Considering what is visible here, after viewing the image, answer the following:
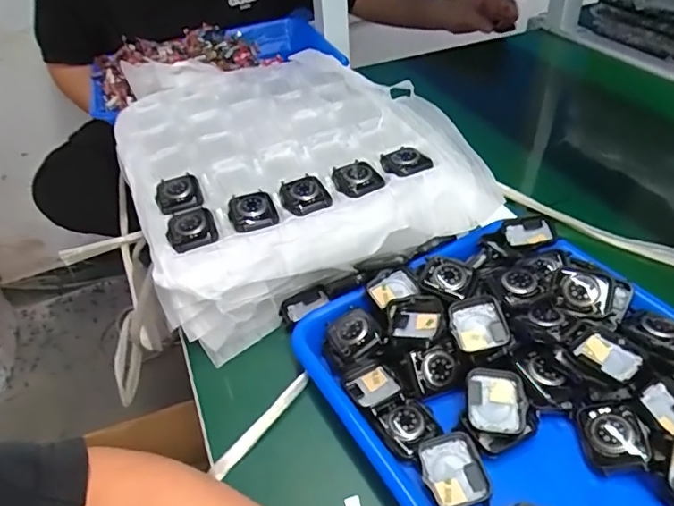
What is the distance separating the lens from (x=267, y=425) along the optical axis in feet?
1.189

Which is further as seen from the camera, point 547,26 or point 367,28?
point 367,28

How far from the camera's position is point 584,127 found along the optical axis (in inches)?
36.61

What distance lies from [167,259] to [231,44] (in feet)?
1.794

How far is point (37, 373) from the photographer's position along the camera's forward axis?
136.0cm

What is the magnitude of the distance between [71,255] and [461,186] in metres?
0.384

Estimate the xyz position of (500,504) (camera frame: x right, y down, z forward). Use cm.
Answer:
(9.8, 15.1, 30.9)

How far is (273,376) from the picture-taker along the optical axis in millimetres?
437

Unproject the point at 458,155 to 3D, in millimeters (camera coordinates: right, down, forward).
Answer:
(106, -86, 450)

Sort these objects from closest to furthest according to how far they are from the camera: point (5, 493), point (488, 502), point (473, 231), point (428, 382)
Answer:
point (5, 493) < point (488, 502) < point (428, 382) < point (473, 231)

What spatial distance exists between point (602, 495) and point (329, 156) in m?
0.337

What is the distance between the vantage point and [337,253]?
41.2cm

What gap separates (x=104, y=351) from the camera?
137.9 cm

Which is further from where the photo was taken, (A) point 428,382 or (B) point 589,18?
(B) point 589,18

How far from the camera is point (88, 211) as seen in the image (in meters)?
0.950

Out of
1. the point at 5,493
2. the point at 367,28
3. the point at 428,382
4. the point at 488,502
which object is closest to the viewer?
the point at 5,493

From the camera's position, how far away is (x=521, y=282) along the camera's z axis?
38.8 centimetres

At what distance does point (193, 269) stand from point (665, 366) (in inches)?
13.43

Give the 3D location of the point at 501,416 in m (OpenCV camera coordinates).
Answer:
(0.109, 0.109, 0.343)

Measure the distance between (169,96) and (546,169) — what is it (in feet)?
2.564

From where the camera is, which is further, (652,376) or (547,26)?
(547,26)

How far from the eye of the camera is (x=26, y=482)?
26.6 centimetres

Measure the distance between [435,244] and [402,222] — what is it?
55 mm
